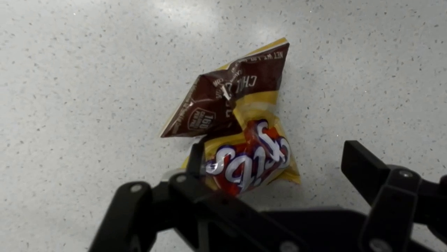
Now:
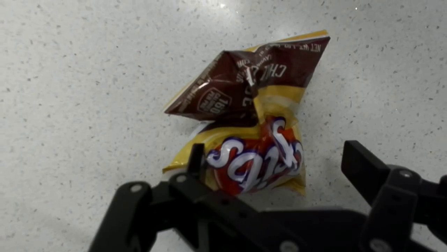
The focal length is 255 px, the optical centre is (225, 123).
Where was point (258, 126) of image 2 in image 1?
[243, 132]
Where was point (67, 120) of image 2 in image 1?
[77, 159]
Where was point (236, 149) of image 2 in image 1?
[229, 155]
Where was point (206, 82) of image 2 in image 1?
[191, 104]
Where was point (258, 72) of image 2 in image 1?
[232, 87]
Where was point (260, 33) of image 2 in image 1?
[232, 49]
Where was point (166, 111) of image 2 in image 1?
[162, 135]
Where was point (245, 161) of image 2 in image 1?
[239, 164]
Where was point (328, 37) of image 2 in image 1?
[287, 44]
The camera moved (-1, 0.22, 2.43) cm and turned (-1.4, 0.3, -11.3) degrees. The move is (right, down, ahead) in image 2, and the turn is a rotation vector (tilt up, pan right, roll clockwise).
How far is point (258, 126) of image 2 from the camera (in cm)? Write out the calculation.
Match in image 1: (243, 132)
Lens distortion: small
Without the rotation = (243, 132) rotated by (1.4, -0.3, 11.3) degrees = (240, 129)
Shift in x = 240 - 258 = -18 px
Pixels from centre = 240 - 225 = 15 px
Depth = (focal length * move right - pixels from centre * move ahead) / shift = (255 * (-1) - 15 * 2.43) / (-18) = (-255 - 36.45) / (-18) = -291.45 / (-18) = 16.2 cm
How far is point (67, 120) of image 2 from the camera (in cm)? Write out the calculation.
Match in image 1: (77, 159)
Lens distortion: small
Without the rotation = (77, 159) rotated by (1.4, -0.3, 11.3) degrees = (72, 123)
Shift in x = 72 - 67 = 5 px, too small to triangulate
Depth by eye: about 21.7 cm
